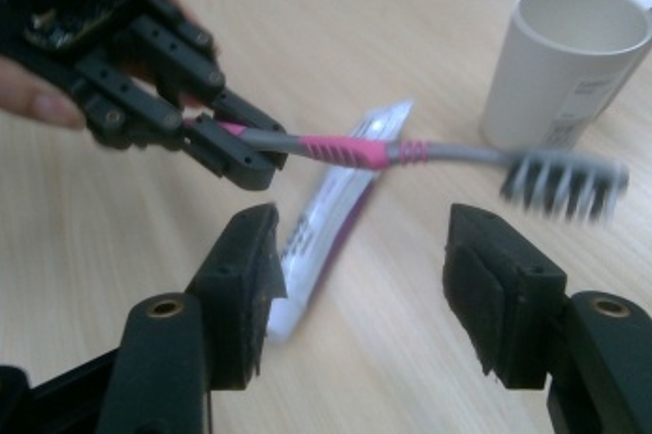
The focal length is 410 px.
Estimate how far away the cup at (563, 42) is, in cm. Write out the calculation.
Physical span ≈ 7.9 cm
Opposite edges: (516, 6), (619, 86)
Apparent span = √((619 - 516)² + (86 - 6)²) = 130 px
Depth = focal length × physical span / apparent span = 410 × 7.9 / 130 = 24.9 cm
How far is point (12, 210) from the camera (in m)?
0.302
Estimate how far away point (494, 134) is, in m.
0.295
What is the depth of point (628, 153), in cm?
30.0
